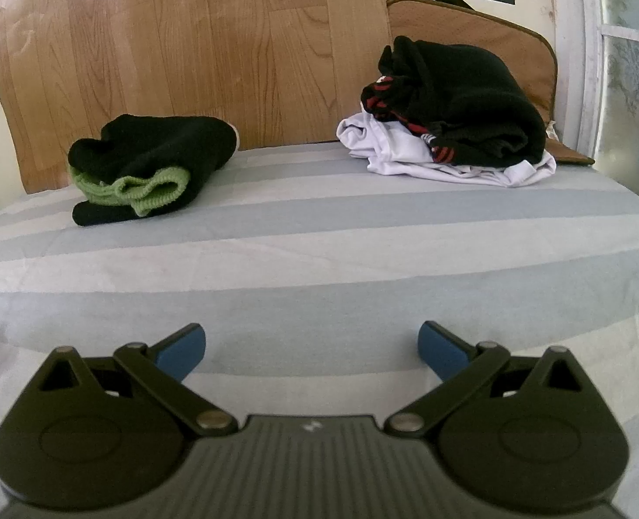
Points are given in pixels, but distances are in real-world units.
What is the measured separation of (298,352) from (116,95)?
55.5 centimetres

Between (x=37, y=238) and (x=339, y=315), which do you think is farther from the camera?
(x=37, y=238)

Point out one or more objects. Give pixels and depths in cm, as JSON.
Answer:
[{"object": "striped bed", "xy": [318, 248], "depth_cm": 22.3}, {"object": "wooden board", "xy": [186, 55], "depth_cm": 41.1}]

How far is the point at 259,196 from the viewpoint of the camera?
30.8 centimetres

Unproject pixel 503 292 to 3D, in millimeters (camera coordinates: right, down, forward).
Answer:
(108, 20, 168)

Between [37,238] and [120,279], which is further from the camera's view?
[37,238]

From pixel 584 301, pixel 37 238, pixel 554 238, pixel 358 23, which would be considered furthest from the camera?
pixel 358 23

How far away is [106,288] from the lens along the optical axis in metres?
0.20

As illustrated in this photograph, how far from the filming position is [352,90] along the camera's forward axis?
0.46 meters

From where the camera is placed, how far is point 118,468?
0.04 m

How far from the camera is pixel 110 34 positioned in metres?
0.36

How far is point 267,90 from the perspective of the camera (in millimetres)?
456

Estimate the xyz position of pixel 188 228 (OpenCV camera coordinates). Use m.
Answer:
(-0.114, -0.027, 0.266)

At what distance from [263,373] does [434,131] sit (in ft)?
0.90

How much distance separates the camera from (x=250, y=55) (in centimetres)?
42.2

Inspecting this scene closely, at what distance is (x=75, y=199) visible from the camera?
0.39 meters

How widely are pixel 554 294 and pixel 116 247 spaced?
34.0cm

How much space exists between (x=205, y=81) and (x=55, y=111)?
33.5cm
